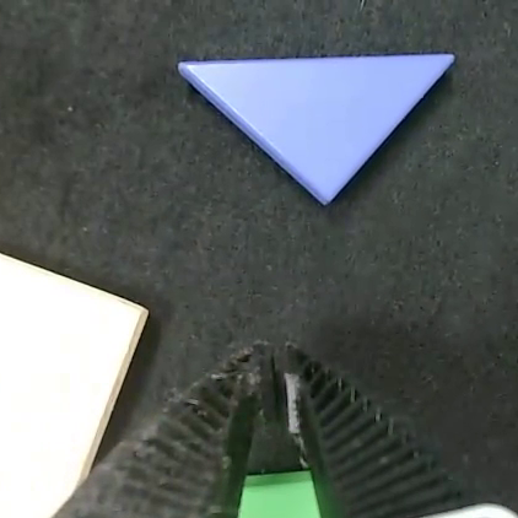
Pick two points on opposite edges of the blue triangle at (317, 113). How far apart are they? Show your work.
Real size ≈ 3.4 cm
Edge pixels: (316, 58), (321, 203)
Size in the image = √((321 - 316)² + (203 - 58)²) = 145 px
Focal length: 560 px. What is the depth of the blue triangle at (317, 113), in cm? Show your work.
Depth = focal length × real size / size in the image = 560 × 3.4 / 145 = 13.1 cm
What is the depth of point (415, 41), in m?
0.14
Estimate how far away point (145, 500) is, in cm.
8.3
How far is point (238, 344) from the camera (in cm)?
14.4
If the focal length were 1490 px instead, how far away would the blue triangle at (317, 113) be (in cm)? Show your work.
Depth = focal length × real size / size in the image = 1490 × 3.4 / 145 = 34.9 cm
